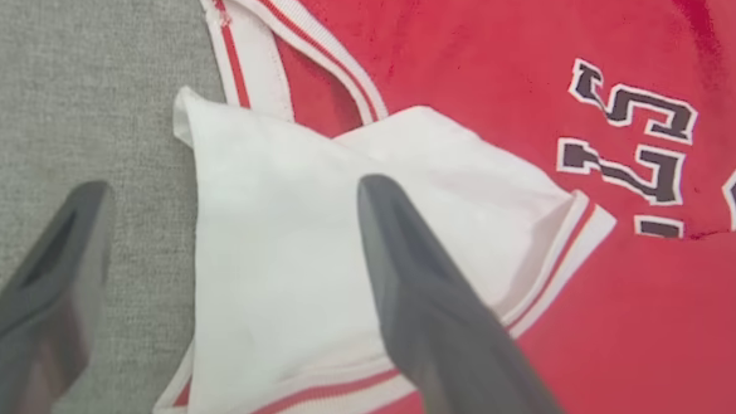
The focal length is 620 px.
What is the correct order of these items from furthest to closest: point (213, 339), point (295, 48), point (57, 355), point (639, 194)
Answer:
point (639, 194) > point (295, 48) > point (213, 339) > point (57, 355)

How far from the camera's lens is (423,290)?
84 mm

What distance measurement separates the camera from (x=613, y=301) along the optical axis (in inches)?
9.16

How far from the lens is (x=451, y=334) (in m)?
0.079

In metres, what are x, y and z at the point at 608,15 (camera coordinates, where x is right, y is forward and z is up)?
(0.107, 0.289, 0.087)

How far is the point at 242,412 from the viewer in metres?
0.171

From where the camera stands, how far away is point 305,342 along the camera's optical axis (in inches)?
7.15

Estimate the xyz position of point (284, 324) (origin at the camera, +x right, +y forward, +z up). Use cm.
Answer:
(-2.4, 18.2, -3.4)

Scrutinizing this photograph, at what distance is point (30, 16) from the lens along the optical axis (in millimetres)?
197

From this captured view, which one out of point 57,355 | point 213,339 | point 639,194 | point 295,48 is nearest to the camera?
point 57,355

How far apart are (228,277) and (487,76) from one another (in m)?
0.135

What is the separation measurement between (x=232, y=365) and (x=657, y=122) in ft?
0.696

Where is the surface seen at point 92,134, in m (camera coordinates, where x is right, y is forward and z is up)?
(-0.090, 0.192, 0.024)

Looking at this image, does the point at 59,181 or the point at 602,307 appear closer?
the point at 59,181

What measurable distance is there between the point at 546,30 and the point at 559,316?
0.122 meters

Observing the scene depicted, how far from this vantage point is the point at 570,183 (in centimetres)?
24.9

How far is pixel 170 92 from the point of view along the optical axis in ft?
0.680

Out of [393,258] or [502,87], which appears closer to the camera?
[393,258]

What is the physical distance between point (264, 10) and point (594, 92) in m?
0.142

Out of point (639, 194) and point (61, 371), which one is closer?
point (61, 371)

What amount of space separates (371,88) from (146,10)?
0.291ft

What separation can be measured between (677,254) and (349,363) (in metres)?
0.140

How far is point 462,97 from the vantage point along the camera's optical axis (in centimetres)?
24.5
